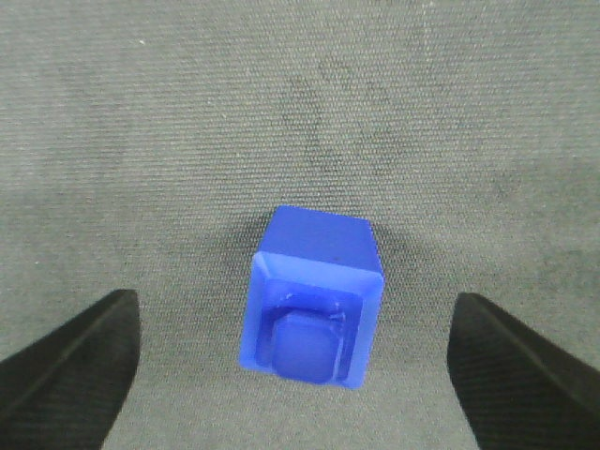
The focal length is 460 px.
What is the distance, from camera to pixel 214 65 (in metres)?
0.22

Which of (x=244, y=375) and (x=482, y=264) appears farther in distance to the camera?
(x=244, y=375)

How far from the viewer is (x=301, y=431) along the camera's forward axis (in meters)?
0.26

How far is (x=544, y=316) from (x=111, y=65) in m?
0.24

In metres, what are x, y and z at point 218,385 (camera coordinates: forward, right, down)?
(0.254, -0.043, 0.096)

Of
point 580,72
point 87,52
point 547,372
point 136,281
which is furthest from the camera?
point 136,281

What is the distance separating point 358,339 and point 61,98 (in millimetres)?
182

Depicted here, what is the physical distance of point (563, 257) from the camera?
21.8cm

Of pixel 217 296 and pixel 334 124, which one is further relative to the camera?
pixel 217 296

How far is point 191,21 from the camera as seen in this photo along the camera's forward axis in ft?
0.70

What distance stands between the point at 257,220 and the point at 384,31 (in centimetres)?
10.6

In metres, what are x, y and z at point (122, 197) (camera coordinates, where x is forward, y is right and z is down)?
(0.236, -0.089, -0.006)

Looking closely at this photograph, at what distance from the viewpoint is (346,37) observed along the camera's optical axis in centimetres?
20.7

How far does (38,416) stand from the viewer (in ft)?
0.23

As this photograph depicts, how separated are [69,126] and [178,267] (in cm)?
8.8

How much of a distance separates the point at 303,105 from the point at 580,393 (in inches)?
6.64

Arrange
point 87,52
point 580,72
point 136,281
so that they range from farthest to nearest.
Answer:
point 136,281 → point 87,52 → point 580,72

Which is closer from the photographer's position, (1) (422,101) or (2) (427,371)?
(1) (422,101)

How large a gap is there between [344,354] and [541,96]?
0.14 m

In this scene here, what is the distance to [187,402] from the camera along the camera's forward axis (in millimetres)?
259

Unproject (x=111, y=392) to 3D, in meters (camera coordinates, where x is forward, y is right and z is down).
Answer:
(0.097, -0.039, 0.038)

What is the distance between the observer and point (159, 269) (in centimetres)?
24.3

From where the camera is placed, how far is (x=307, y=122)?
0.713 feet
